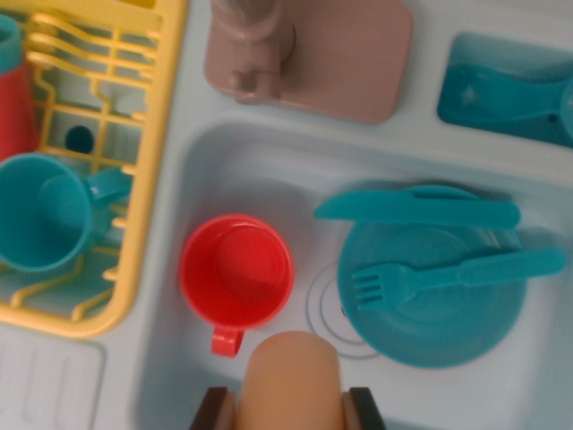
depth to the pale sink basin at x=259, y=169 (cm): 31.0
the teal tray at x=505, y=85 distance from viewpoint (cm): 27.0
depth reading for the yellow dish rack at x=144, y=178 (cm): 24.9
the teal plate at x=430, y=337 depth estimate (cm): 29.8
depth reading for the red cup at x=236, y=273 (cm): 31.3
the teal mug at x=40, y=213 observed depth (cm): 31.2
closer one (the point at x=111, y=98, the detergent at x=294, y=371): detergent at x=294, y=371
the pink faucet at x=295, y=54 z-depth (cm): 23.2
